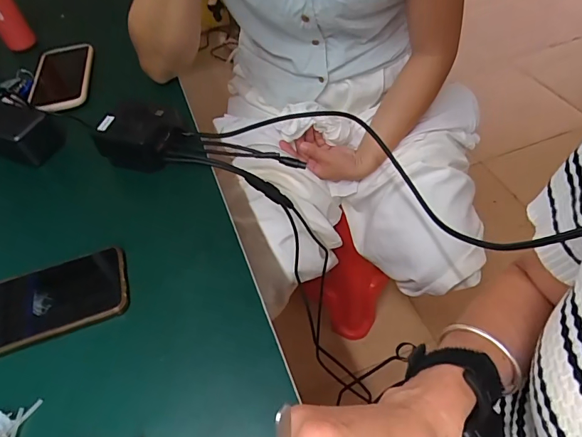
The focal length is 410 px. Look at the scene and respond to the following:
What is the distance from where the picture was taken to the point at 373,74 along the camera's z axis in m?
0.68

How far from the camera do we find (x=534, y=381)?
0.27 m

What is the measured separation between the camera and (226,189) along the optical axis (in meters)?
0.66

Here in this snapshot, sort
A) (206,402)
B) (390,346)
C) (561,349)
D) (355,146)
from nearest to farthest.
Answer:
(561,349) < (206,402) < (355,146) < (390,346)

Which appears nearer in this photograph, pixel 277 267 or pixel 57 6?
pixel 277 267

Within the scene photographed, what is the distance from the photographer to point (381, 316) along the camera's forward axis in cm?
106.5

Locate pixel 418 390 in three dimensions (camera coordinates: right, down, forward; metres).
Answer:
(0.079, 0.107, 0.255)

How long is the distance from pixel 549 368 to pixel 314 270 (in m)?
0.47

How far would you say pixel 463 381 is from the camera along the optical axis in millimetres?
259

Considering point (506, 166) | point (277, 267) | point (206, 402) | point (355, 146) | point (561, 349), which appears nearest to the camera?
point (561, 349)

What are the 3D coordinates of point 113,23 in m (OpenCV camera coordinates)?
(-0.330, -0.362, 0.764)

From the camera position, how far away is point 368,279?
1.00 m

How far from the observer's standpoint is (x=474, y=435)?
0.27 meters

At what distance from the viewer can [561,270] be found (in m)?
0.30

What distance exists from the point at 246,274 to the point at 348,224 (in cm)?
43.2

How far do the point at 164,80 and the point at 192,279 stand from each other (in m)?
0.34

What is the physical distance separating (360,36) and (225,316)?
48.2cm

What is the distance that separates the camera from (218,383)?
1.109ft

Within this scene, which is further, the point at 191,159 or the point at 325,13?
the point at 325,13

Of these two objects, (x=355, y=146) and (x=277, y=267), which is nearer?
(x=277, y=267)

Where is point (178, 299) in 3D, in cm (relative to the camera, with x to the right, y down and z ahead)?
(-10.7, 7.7, 39.0)

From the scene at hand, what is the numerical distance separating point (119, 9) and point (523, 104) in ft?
4.51

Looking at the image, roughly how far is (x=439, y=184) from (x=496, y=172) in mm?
922
